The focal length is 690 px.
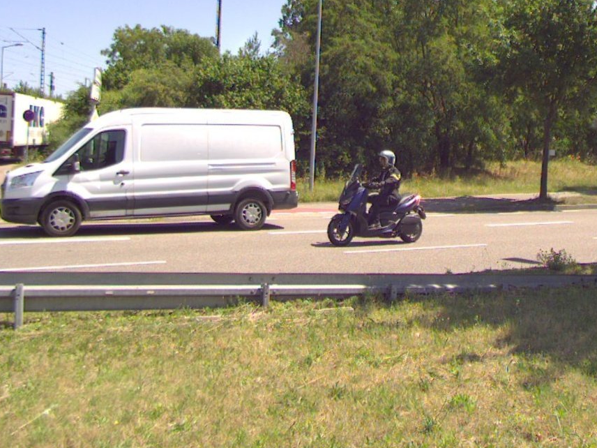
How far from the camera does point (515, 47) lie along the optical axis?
74.8 ft

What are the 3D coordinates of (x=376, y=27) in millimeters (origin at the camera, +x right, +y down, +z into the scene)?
(3921, -9529, 33880)

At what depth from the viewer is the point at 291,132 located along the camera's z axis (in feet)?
49.7

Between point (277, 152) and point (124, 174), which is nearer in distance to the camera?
point (124, 174)

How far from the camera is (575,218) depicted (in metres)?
17.6

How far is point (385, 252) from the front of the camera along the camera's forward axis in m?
10.9

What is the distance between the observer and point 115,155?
1374cm

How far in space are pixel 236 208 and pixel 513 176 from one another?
21197mm

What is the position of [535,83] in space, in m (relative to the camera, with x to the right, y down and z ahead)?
(8.51, -4.81, 23.62)

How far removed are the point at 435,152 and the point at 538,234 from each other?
24.3 metres

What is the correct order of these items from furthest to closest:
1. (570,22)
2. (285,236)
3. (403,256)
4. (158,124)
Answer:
(570,22)
(158,124)
(285,236)
(403,256)

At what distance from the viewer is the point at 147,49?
169 feet

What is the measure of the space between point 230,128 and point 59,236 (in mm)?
3964

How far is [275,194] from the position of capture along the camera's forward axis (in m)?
15.1

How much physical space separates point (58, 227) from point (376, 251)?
665 centimetres

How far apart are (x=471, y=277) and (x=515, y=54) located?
17.2 meters

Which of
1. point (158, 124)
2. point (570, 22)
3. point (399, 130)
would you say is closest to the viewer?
point (158, 124)

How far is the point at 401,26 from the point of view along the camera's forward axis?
1453 inches

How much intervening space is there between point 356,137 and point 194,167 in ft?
63.6

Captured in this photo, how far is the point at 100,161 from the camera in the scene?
13.5 m

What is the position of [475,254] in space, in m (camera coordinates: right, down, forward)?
(2.79, 0.46, 10.65)

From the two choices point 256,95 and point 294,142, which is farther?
point 256,95

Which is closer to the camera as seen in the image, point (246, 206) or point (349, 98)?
point (246, 206)
